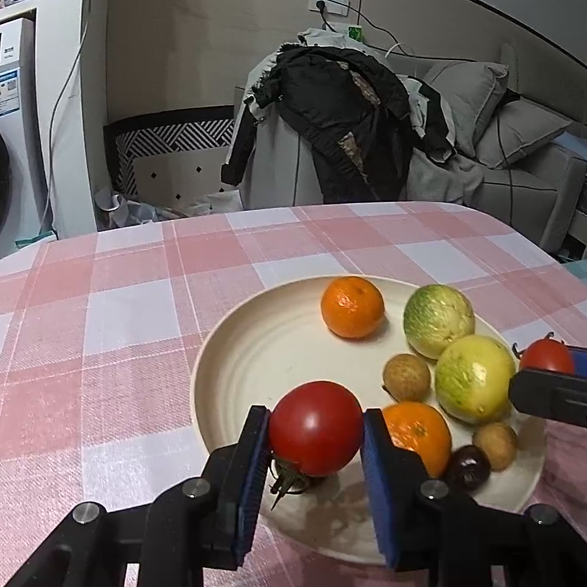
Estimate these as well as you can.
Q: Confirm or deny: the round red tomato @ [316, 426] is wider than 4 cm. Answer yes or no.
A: no
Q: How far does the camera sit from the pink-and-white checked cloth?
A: approximately 18.6 cm
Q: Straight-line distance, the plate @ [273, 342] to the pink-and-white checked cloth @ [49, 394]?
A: approximately 15.2 cm
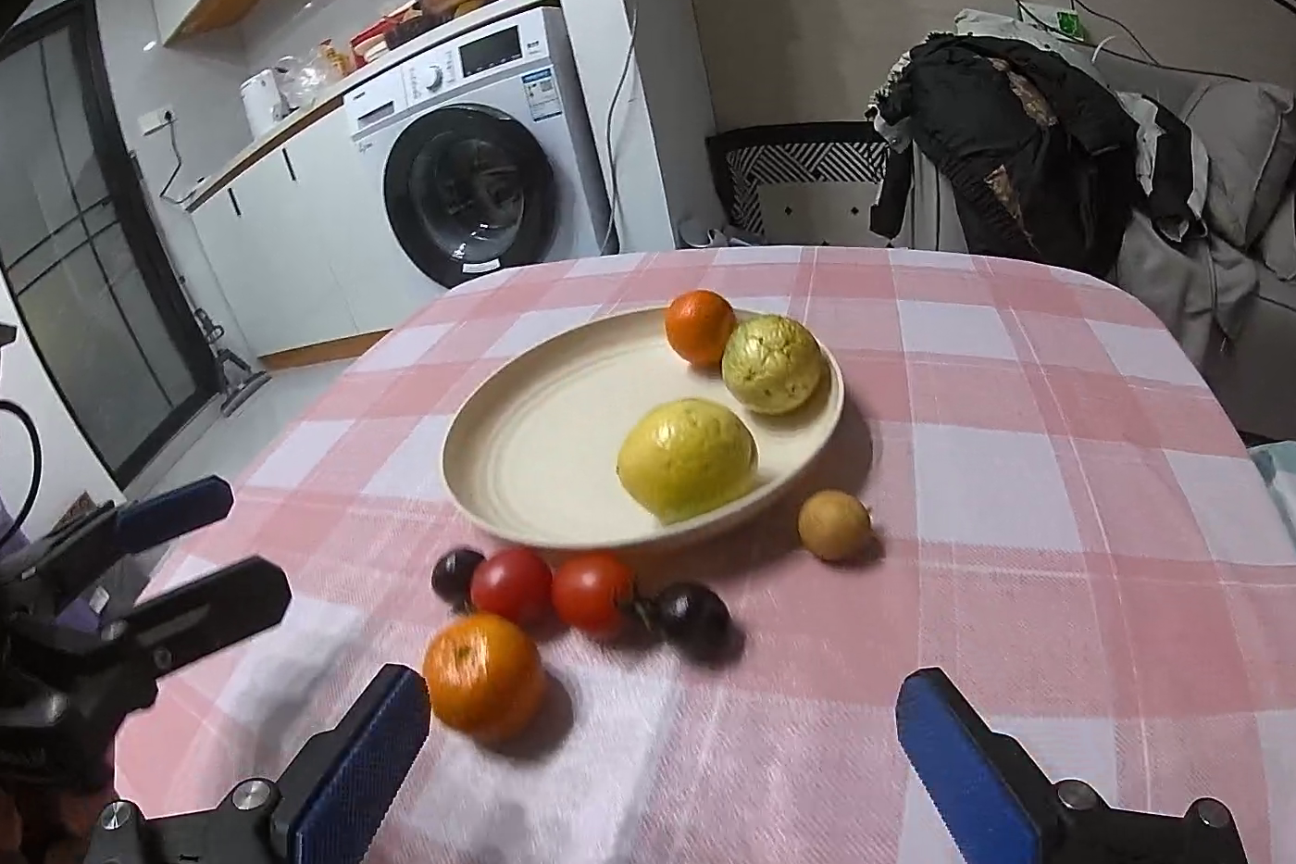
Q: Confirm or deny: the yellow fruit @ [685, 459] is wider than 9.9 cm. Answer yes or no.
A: no
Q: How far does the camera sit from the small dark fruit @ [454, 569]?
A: approximately 21.1 cm
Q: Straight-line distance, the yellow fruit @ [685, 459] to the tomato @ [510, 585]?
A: approximately 7.6 cm
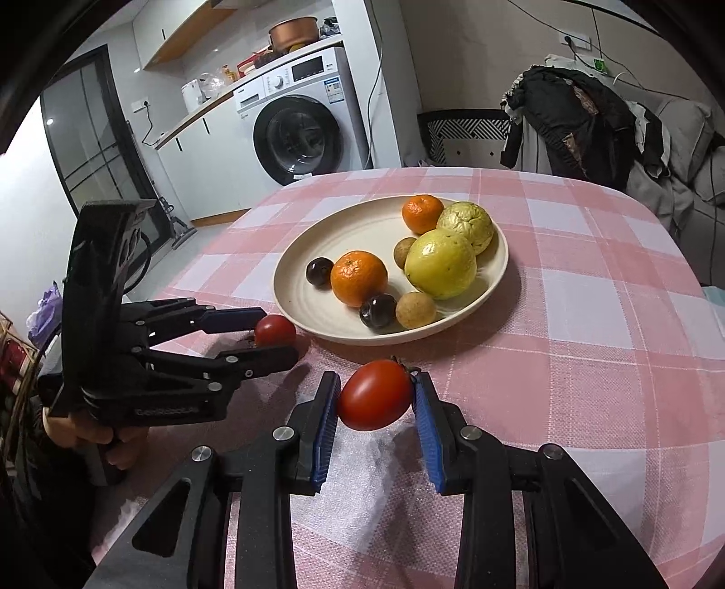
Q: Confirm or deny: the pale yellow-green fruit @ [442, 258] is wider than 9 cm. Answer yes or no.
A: no
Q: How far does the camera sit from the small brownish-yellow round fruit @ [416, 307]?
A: approximately 16.7 cm
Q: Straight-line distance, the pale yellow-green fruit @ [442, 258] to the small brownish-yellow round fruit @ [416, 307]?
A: approximately 3.4 cm
